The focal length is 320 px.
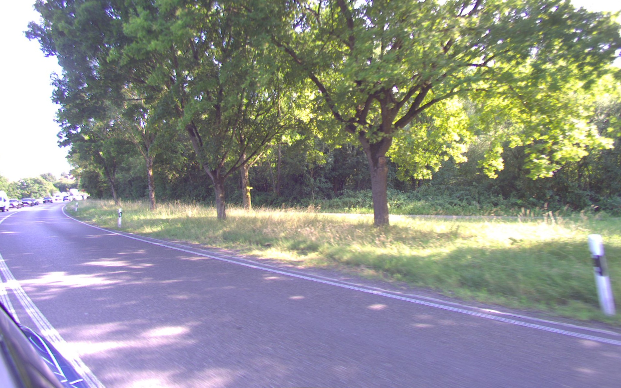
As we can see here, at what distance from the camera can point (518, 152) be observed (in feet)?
80.2

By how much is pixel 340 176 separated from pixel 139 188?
3806cm

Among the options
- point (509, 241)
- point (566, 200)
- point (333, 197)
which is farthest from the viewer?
point (333, 197)

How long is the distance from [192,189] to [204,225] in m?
26.3

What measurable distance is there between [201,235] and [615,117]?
1335 cm

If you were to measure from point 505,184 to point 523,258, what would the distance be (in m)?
21.0

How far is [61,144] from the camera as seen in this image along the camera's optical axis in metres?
33.3

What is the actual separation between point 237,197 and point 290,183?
6.95 m

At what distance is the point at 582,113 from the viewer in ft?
30.9

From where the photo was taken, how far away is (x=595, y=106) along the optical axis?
10.2 meters

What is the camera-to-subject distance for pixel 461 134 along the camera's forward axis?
1757cm

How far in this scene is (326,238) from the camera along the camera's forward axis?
10.4m

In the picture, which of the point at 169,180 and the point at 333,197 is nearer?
the point at 333,197

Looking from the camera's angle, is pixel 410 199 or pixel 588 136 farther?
pixel 410 199

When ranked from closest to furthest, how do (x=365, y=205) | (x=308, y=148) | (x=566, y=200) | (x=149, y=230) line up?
(x=149, y=230), (x=308, y=148), (x=566, y=200), (x=365, y=205)

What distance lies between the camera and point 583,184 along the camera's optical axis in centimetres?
2067

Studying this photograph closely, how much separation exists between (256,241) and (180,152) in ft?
89.9

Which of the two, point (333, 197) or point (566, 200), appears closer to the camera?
point (566, 200)

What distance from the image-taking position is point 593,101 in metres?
12.1

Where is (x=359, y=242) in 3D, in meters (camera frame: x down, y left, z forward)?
(1.42, -1.56, 9.41)

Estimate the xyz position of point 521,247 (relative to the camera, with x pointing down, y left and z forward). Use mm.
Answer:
(1347, -5510, 8252)

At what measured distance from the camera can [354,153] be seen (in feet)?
97.7

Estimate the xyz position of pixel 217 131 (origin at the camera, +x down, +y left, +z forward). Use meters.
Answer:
(-2.75, 4.03, 14.77)
